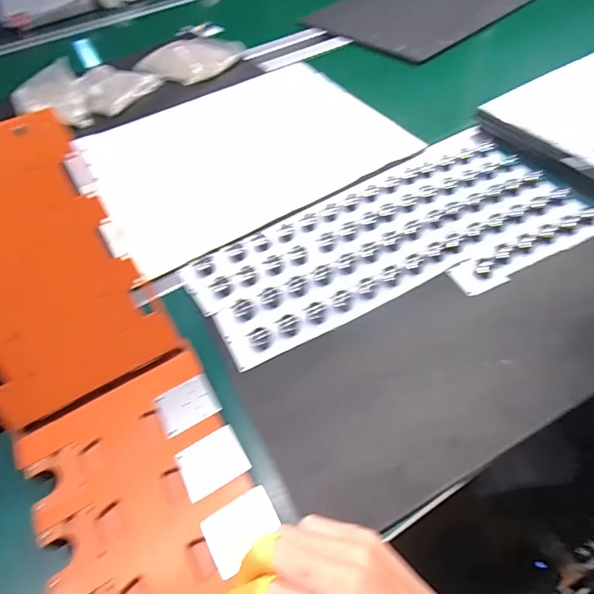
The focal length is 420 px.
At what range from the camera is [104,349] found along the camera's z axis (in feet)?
1.324

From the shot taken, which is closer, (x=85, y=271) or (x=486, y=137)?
(x=85, y=271)

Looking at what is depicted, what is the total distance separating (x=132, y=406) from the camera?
0.384m

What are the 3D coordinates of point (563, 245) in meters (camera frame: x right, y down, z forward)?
(0.320, -0.061, 0.499)

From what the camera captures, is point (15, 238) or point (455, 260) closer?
point (15, 238)

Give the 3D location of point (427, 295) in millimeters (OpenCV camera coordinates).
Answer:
(150, -2, 479)

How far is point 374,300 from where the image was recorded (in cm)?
47.2

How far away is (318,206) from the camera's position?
1.877ft

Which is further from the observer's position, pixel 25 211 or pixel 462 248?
pixel 462 248

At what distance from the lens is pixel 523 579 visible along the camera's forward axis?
0.720 metres

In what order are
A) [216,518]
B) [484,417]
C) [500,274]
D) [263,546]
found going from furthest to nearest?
[500,274] > [484,417] > [216,518] > [263,546]

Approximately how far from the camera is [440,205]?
543 millimetres

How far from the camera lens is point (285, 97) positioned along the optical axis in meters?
0.760

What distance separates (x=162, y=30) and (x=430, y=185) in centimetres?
115.1

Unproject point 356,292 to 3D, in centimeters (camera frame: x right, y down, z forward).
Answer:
(6.7, -0.5, 46.8)

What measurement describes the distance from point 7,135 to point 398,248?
40.8 cm

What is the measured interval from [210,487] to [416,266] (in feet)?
1.051

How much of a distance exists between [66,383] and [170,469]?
0.132 m

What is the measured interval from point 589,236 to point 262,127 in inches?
20.47

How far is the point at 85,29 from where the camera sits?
114.5 cm

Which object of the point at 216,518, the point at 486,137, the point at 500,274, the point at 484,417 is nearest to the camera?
the point at 216,518

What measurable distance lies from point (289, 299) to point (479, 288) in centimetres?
21.7

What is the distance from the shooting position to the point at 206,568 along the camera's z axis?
30.9 centimetres
